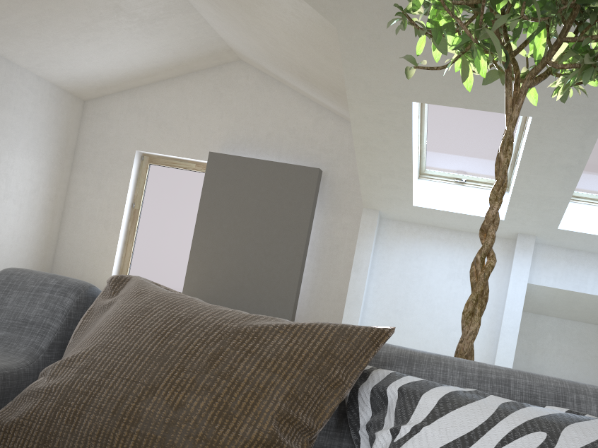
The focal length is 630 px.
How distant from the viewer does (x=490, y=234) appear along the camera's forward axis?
147cm

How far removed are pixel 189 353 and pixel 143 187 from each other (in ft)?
29.9

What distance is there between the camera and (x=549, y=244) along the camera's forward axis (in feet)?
23.5

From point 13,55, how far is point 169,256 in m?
3.28

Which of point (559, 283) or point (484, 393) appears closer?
point (484, 393)

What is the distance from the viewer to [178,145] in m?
9.45

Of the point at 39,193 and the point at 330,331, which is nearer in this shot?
the point at 330,331

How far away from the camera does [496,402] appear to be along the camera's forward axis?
0.86 meters

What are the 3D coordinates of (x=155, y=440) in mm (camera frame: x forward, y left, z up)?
(831, 190, -288)

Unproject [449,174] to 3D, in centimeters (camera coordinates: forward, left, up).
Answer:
(715, -172, 56)

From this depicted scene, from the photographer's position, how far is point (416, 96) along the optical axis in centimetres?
557

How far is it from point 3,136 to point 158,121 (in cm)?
209

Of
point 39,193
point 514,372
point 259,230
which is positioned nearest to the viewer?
point 514,372

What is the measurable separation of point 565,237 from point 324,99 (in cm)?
355

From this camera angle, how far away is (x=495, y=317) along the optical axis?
284 inches

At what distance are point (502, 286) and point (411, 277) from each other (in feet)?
3.56

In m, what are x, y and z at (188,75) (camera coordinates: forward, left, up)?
(9.55, 1.61, 2.16)

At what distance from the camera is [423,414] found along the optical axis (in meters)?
0.84

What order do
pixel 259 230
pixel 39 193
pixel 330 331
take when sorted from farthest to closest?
pixel 39 193
pixel 259 230
pixel 330 331

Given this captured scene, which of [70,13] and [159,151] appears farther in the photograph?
[159,151]

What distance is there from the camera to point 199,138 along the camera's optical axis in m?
9.39

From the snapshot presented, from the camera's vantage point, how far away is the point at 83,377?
0.92 m

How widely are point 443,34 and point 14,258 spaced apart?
856 cm
